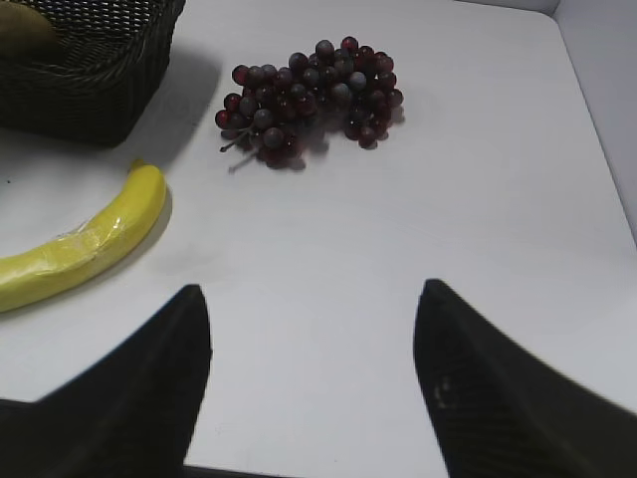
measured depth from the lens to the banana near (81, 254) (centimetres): 36
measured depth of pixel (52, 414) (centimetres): 7
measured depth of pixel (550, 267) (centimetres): 41
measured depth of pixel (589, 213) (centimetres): 45
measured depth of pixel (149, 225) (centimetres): 40
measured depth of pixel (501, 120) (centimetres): 52
